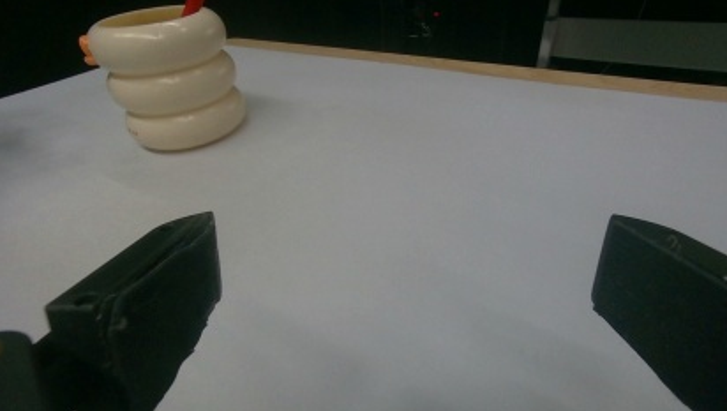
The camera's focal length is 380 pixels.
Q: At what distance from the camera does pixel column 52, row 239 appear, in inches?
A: 9.7 in
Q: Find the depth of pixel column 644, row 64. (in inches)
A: 55.1 in
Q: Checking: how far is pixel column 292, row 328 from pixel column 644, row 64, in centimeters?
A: 172.7 cm
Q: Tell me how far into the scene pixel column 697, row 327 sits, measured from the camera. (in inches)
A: 2.6 in
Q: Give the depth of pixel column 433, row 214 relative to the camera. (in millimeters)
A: 234 mm
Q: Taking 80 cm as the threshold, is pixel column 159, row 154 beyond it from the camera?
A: no
